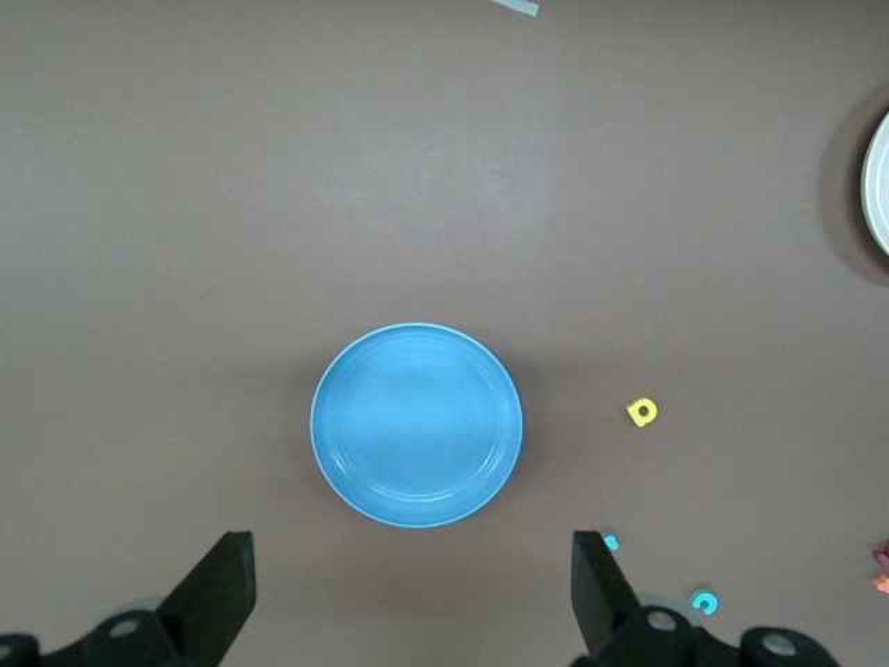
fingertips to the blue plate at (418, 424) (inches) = 14.2
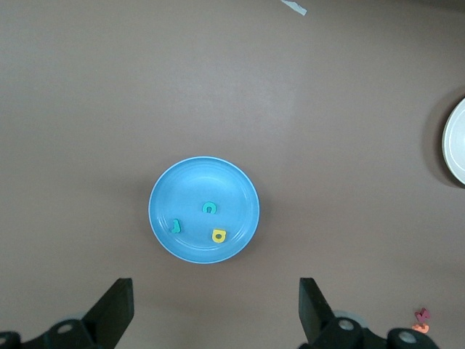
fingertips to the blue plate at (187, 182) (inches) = 14.4
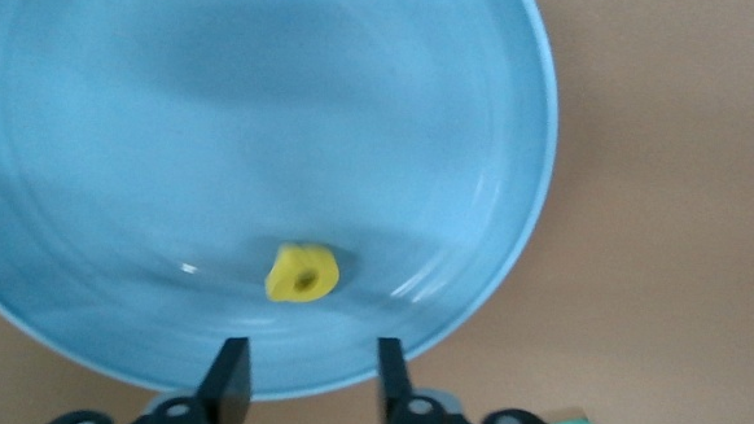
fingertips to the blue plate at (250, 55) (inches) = 4.1
